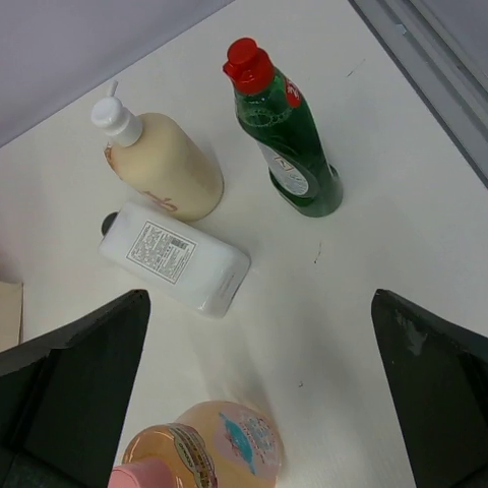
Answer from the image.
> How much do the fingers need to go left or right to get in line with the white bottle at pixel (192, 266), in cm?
6.9 cm to the left.
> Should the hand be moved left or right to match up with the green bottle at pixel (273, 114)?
Right.
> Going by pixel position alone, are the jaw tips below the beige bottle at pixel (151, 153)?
Yes.
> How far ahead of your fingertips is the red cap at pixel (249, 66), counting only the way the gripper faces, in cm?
17.0 cm.
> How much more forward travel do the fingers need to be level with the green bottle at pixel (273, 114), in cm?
17.5 cm.
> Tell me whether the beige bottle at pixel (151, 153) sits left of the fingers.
Yes.
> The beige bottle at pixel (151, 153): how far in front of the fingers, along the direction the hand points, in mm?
223 mm.
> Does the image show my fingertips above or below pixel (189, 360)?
Above.
